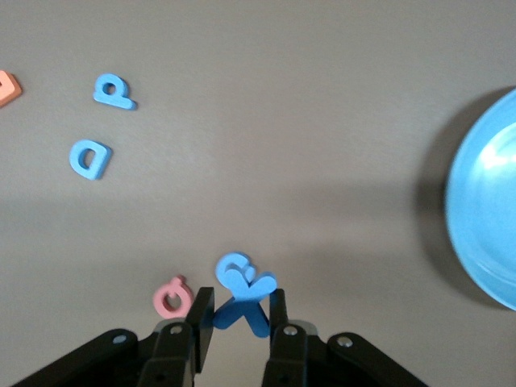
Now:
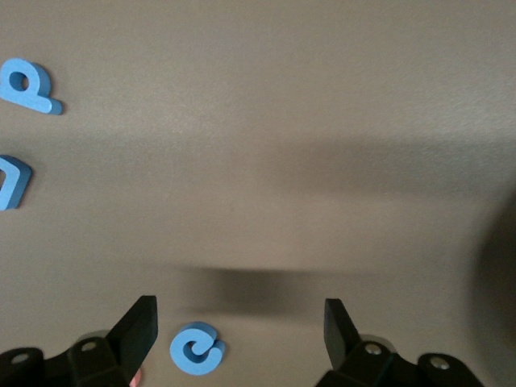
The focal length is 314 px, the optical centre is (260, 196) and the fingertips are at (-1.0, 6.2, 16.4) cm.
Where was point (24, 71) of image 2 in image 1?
[113, 82]
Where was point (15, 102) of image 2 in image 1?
[105, 102]
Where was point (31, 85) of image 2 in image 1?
[118, 90]
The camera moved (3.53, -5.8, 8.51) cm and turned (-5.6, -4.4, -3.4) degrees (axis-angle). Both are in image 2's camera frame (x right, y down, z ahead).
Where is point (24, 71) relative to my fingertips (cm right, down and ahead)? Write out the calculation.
In image 1: (113, 82)
Lens distortion: small
With the camera's turn undone = (113, 82) rotated by (5.6, 4.4, 3.4) degrees = (144, 42)
Shift in x = 144 - 24 = 120 px
Pixels from centre = 144 - 260 = -116 px
Depth = (focal length · move right - pixels from centre · move ahead) / shift = (314 · 3.53 - (-116) · 8.51) / 120 = (1108.42 - (-987.16)) / 120 = 2095.58 / 120 = 17.5 cm
Right of the camera ≈ -13.3 cm
Down from the camera ≈ -7.1 cm
Offset = (right, down, depth) - fingertips = (-13.3, -7.1, 17.5) - (-1.0, 6.2, 16.4) = (-12.3, -13.3, 1.1) cm
Would closing now pinch that exact spot? no
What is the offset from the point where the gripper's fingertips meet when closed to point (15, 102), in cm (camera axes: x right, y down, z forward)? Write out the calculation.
In image 1: (105, 102)
Lens distortion: small
With the camera's turn undone = (105, 102) rotated by (5.6, 4.4, 3.4) degrees = (136, 63)
Shift in x = 136 - 15 = 121 px
Pixels from centre = 136 - 260 = -124 px
Depth = (focal length · move right - pixels from centre · move ahead) / shift = (314 · 3.53 - (-124) · 8.51) / 121 = (1108.42 - (-1055.24)) / 121 = 2163.66 / 121 = 17.9 cm
Right of the camera = (x - centre x) · depth / focal length = (15 - 260) · 17.9 / 314 = -14.0 cm
Down from the camera = (y - centre y) · depth / focal length = (102 - 196) · 17.9 / 314 = -5.4 cm
Offset = (right, down, depth) - fingertips = (-14.0, -5.4, 17.9) - (-1.0, 6.2, 16.4) = (-13.0, -11.6, 1.5) cm
Would closing now pinch that exact spot? no
